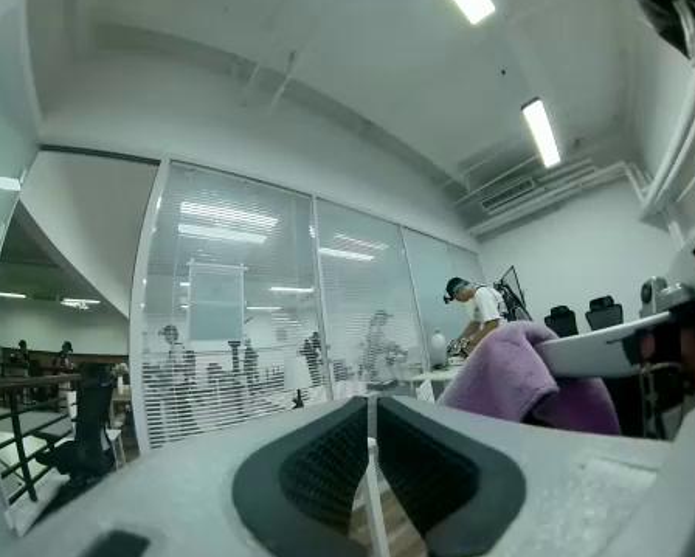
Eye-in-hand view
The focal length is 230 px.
Q: Along the optical axis, what's the offset from the spot at (484, 290) to the spot at (567, 154)?
A: About 0.70 m.
Q: Give me the depth of the spot at (411, 202).
A: About 2.75 m.
Q: does the spot at (356, 143) exceed 1.3 m in distance from the camera
A: Yep.
Q: What is the Euclidean distance between the spot at (427, 315) and the spot at (411, 202)?
A: About 1.40 m.
Q: Which one is closer up, the spot at (182, 249) or the spot at (427, 315)?
A: The spot at (182, 249).
